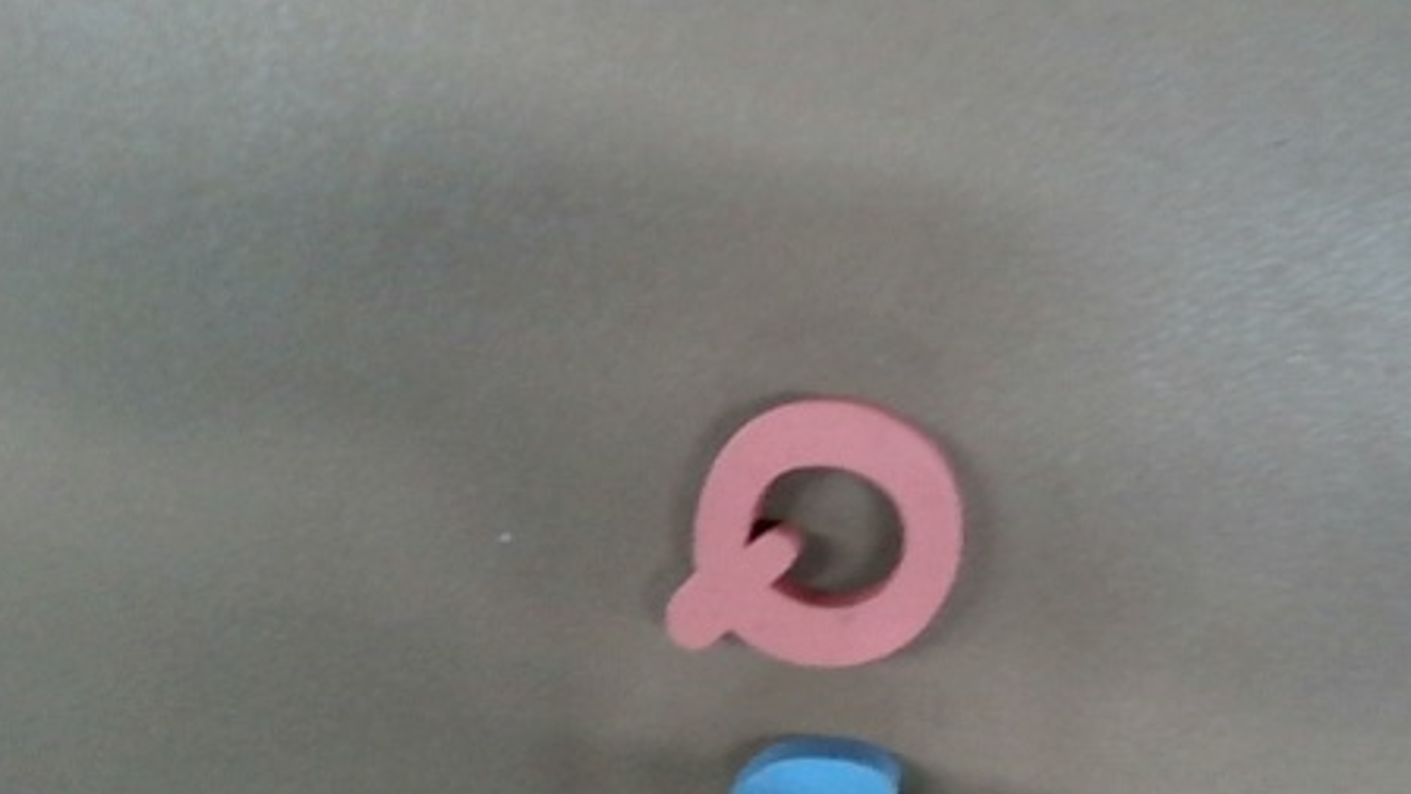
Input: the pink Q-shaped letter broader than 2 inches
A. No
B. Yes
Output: A.
